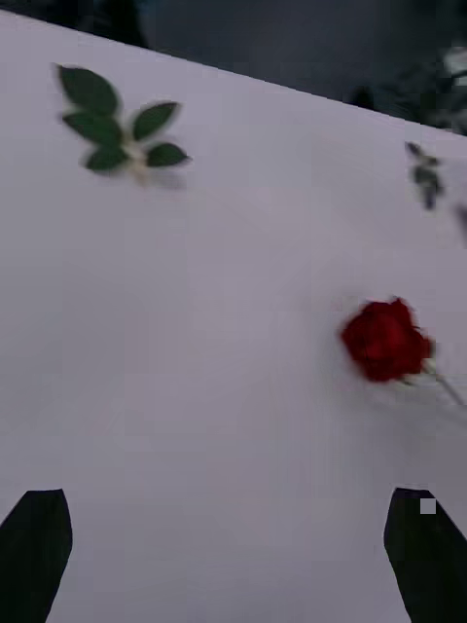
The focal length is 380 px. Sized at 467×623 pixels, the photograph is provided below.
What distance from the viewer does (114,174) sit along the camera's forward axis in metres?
0.363

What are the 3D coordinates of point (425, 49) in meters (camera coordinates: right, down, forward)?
(1.880, -2.545, 3.651)

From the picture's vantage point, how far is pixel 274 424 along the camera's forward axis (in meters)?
0.354

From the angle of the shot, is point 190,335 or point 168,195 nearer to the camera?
point 190,335

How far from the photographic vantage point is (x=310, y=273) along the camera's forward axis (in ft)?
1.497

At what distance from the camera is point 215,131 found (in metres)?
0.461

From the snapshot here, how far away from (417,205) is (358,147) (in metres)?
0.149

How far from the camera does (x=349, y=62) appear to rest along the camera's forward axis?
2681 mm

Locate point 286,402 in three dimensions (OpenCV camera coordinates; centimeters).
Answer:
(5.3, 8.8, 36.9)

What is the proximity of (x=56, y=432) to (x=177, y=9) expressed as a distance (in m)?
2.263

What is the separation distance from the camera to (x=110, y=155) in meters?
0.365

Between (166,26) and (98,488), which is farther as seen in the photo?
(166,26)

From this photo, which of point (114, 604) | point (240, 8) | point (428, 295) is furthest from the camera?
point (240, 8)

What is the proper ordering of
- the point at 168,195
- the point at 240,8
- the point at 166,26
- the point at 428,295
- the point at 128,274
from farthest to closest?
the point at 240,8 → the point at 166,26 → the point at 428,295 → the point at 168,195 → the point at 128,274

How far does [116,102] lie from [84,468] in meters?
0.343

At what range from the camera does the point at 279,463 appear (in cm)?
34.2

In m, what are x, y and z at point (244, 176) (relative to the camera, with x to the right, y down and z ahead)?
(0.016, -0.163, 0.459)

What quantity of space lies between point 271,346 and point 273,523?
158 mm

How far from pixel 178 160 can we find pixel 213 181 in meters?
0.062

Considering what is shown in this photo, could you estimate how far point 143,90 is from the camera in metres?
0.425

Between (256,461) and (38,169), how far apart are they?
315 mm

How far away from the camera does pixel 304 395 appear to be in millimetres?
384

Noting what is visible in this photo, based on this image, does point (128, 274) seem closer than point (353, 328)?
Yes
